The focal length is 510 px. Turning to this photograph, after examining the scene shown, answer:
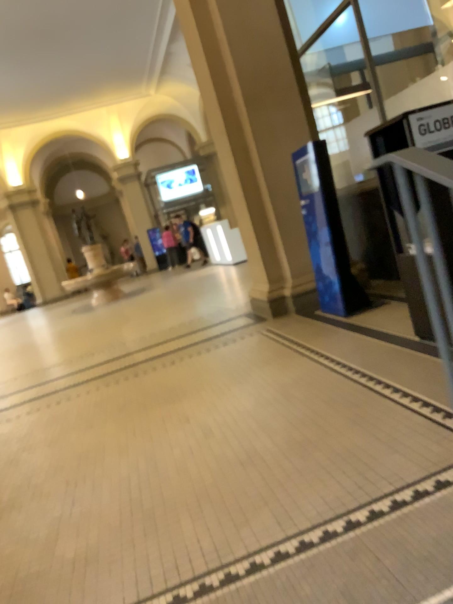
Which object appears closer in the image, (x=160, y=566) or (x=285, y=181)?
(x=160, y=566)

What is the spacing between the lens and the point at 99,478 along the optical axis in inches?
95.0

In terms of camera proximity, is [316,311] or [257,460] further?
[316,311]

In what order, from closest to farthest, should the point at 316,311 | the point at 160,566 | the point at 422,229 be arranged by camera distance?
1. the point at 422,229
2. the point at 160,566
3. the point at 316,311

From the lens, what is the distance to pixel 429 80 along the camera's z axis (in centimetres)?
381

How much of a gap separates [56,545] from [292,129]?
146 inches

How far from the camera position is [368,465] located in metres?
1.85

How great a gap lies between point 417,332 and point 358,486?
5.28ft

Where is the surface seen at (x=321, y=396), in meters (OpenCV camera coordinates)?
(0.48, 0.50, 2.63)

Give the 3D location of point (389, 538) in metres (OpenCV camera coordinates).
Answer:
(0.46, 0.68, 1.45)

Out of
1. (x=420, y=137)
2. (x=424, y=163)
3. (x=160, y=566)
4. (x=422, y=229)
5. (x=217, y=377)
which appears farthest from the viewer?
(x=217, y=377)

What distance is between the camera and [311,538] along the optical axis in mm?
1546

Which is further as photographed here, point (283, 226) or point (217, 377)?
point (283, 226)

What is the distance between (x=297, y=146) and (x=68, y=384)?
2964 mm

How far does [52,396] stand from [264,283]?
220 centimetres

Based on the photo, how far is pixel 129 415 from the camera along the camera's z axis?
325cm

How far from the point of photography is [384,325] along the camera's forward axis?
3578 millimetres

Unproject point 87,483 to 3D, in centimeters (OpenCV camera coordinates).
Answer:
(-66, 87, 240)

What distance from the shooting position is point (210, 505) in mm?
1894

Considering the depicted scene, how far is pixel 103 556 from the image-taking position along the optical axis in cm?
177

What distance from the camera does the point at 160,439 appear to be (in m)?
2.70

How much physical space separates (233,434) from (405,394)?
2.74 feet

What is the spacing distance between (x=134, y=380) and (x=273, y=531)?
107 inches
